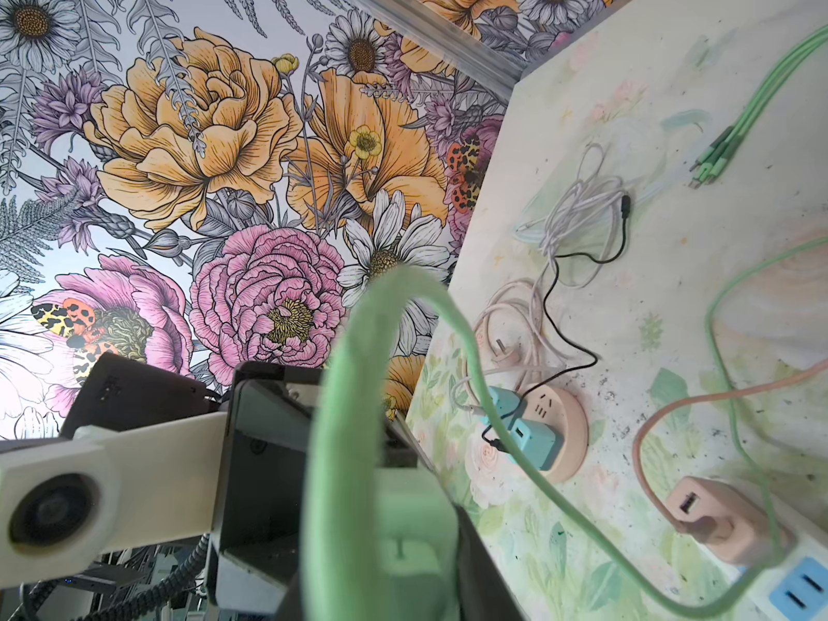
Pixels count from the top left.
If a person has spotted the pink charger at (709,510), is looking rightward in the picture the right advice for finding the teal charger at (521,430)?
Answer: No.
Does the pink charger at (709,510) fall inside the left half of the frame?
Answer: No.
